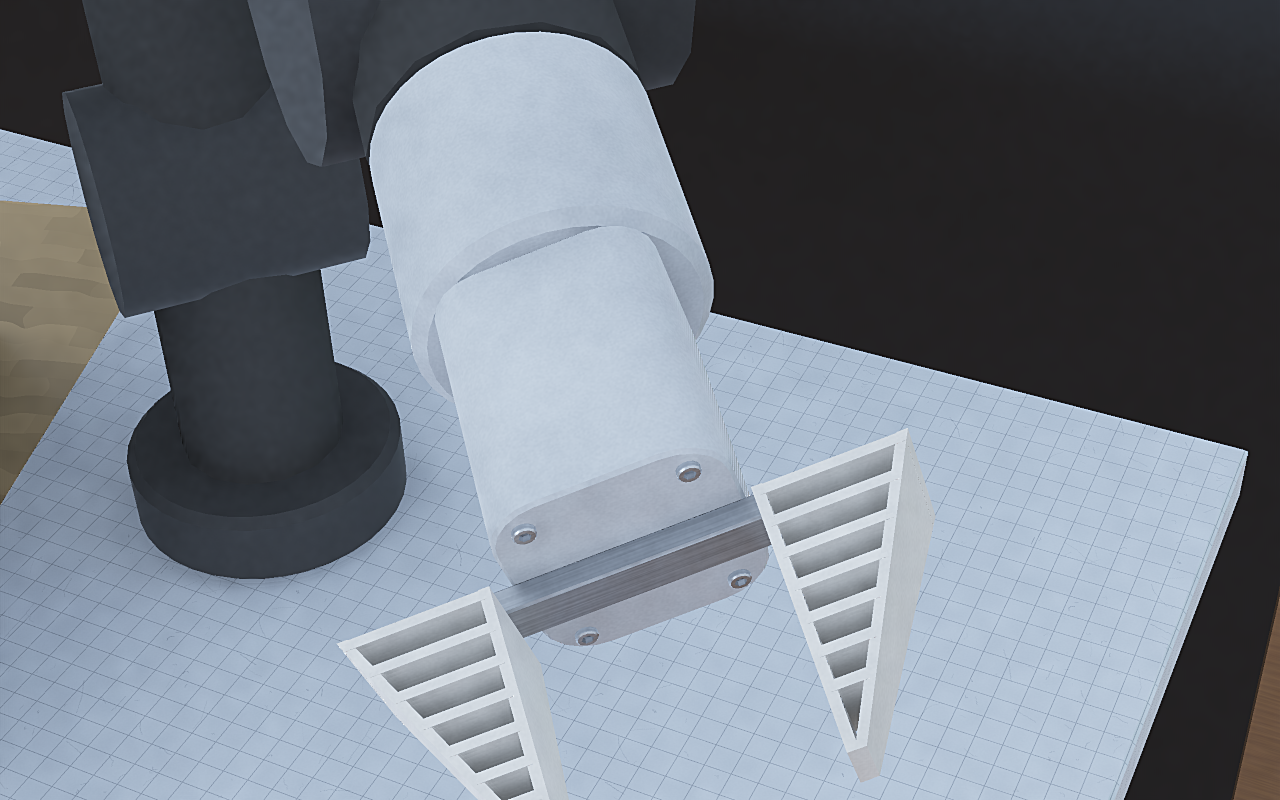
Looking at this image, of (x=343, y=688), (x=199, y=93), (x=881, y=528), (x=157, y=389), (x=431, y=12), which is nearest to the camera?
(x=881, y=528)

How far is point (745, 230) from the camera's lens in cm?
128.4

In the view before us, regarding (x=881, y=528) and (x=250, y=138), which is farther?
(x=250, y=138)

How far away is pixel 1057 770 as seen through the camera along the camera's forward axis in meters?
0.785

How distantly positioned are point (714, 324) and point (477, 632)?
0.617 meters

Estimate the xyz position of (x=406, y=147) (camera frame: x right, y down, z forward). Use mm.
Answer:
(-52, -56, 464)

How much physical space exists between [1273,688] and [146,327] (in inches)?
40.30

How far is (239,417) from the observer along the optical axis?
850mm

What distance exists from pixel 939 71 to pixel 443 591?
1.510ft

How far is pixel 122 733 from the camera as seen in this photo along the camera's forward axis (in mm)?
813

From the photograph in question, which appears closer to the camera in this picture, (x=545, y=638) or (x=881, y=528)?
(x=881, y=528)

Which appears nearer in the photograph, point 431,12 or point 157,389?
point 431,12

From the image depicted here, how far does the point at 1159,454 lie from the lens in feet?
3.034

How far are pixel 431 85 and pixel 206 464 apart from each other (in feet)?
1.443

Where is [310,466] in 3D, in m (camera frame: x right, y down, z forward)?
(-0.138, 0.028, 0.879)

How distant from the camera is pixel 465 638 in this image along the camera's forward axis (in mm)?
401

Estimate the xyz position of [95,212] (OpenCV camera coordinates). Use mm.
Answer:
(-209, -72, 803)

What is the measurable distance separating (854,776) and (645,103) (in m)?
0.379

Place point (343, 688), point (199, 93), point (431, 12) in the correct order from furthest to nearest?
point (343, 688) → point (199, 93) → point (431, 12)

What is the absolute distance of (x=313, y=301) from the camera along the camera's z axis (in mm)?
843

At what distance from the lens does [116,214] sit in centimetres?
76.4

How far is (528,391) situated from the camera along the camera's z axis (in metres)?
0.415

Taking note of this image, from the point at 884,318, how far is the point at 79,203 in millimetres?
480
